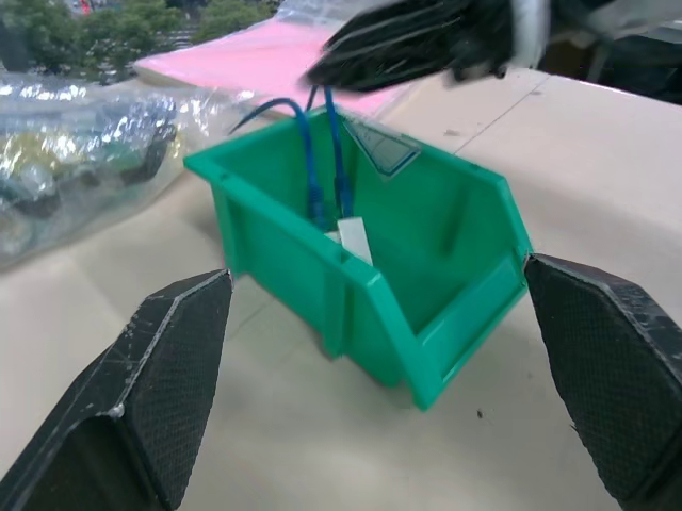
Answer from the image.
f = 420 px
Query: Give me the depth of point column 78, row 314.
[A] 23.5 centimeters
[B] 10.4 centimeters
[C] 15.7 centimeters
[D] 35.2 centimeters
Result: A
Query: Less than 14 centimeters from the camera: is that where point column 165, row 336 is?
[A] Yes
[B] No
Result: A
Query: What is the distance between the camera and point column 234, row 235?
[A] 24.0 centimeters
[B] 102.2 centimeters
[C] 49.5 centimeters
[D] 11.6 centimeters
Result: A
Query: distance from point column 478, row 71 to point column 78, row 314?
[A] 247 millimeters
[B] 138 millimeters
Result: A
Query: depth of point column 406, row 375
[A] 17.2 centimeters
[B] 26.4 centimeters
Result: A
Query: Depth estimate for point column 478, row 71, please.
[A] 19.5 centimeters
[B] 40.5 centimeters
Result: A
